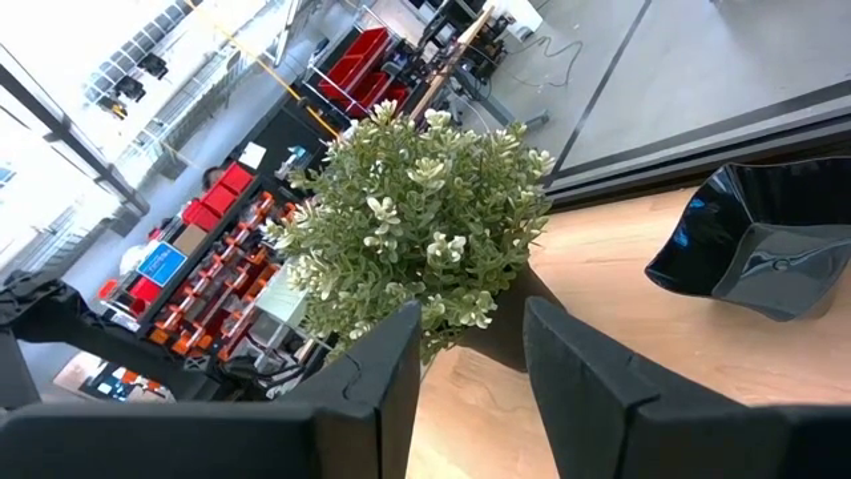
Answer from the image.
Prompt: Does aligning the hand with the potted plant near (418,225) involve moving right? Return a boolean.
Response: false

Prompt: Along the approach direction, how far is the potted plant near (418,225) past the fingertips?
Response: 13.9 cm ahead.

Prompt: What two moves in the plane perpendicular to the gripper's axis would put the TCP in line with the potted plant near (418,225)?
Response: It's 1.6 cm to the left and 2.3 cm down.

